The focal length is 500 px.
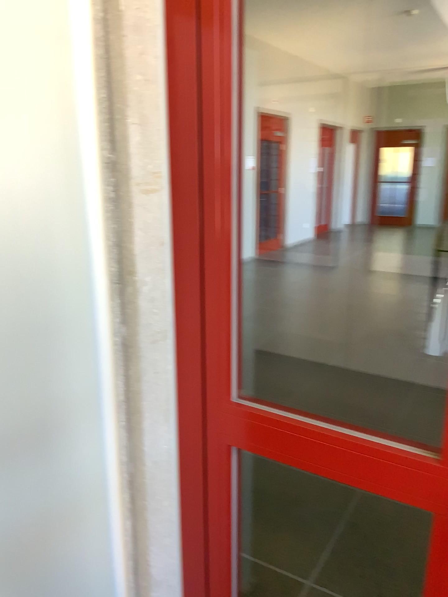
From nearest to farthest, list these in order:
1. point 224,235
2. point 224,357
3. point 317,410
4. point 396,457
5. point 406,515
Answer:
point 396,457 → point 224,235 → point 224,357 → point 406,515 → point 317,410

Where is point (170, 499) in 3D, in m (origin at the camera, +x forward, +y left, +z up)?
(1.15, 0.12, -0.48)

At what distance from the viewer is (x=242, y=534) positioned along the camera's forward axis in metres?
2.18

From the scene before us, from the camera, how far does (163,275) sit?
100 centimetres

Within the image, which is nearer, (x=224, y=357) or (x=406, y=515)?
(x=224, y=357)

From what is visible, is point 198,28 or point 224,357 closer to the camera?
point 198,28

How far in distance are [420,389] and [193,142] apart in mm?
3148

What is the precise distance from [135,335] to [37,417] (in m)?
0.24

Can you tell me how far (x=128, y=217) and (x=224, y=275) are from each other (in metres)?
0.22

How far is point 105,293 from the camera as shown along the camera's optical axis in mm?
1012

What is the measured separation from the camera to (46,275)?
0.93 metres

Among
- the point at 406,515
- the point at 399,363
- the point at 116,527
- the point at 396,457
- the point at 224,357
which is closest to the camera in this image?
the point at 396,457

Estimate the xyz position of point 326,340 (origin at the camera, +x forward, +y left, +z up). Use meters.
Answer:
(4.61, -0.96, -0.45)

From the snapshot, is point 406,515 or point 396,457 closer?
point 396,457

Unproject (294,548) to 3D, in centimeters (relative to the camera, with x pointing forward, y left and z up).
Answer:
(210, -30, -108)

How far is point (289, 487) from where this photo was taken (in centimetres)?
249

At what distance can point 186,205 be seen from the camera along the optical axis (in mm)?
964

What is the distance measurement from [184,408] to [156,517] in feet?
0.90

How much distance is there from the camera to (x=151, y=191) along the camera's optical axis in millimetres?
947

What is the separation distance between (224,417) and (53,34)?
78 cm

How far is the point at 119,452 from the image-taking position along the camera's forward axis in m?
1.09

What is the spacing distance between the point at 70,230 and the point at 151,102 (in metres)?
0.28

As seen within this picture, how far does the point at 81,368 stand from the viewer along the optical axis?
1.03m
